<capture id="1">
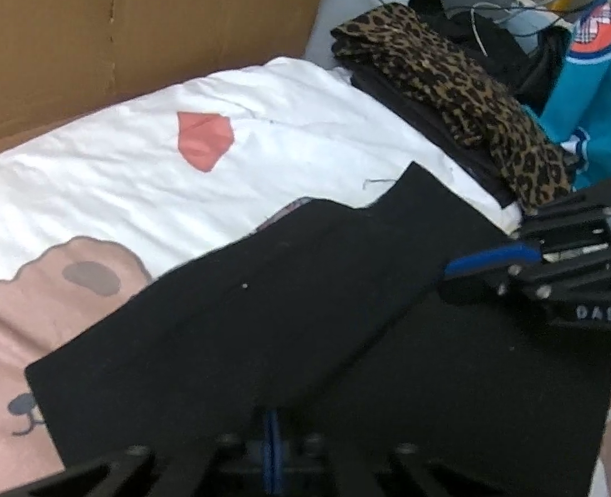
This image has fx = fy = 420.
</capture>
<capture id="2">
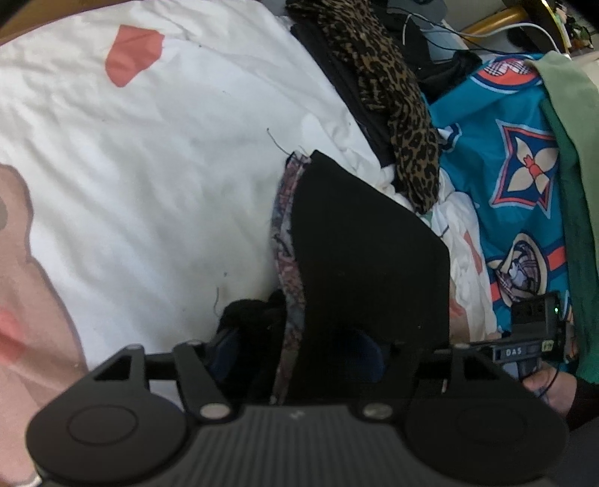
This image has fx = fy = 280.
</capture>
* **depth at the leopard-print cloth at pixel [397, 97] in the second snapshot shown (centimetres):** 26.1
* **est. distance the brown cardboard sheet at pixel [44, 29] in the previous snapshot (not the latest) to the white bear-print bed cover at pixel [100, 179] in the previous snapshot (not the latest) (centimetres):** 16.7
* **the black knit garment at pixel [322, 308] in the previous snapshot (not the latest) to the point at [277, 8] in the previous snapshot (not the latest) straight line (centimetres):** 35.4
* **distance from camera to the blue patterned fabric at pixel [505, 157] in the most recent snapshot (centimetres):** 39.2
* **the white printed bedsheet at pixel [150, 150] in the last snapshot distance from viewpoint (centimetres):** 14.6
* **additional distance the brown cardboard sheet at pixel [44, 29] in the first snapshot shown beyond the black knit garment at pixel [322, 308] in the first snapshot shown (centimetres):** 8.3
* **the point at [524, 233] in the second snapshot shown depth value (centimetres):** 47.4
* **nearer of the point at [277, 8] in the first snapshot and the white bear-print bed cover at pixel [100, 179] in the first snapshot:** white bear-print bed cover at pixel [100, 179] in the first snapshot
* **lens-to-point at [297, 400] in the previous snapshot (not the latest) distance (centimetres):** 16.4
